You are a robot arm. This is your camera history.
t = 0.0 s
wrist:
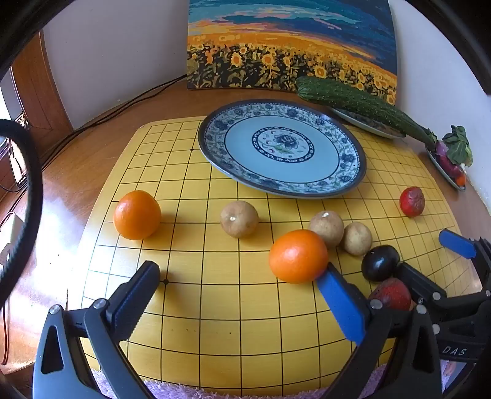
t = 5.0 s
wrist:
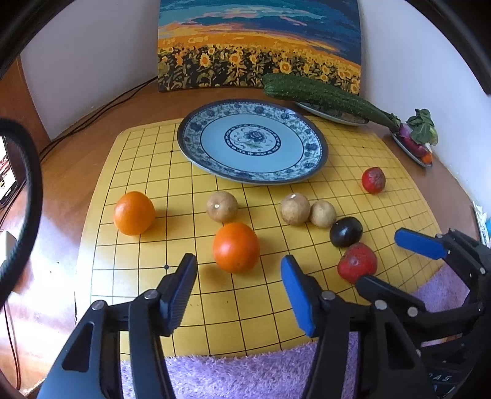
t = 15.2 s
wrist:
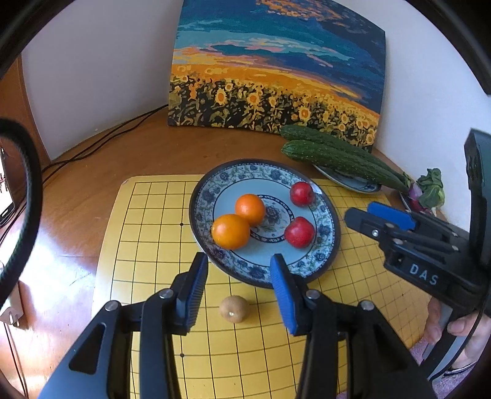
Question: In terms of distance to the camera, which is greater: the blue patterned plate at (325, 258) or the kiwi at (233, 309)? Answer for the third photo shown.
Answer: For the blue patterned plate at (325, 258) versus the kiwi at (233, 309), the deeper object is the blue patterned plate.

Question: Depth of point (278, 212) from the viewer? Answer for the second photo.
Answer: Seen from the camera, point (278, 212) lies at a depth of 16.0 cm.

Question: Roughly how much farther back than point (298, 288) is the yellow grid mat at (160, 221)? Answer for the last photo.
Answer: The yellow grid mat at (160, 221) sits deeper in the scene than point (298, 288), by 11.5 cm.

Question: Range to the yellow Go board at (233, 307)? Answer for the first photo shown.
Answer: The z-distance from the camera to the yellow Go board at (233, 307) is 9.9 cm.

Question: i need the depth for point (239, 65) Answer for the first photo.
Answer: The depth at point (239, 65) is 29.0 cm.

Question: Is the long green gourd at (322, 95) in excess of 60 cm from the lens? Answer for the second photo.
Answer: no

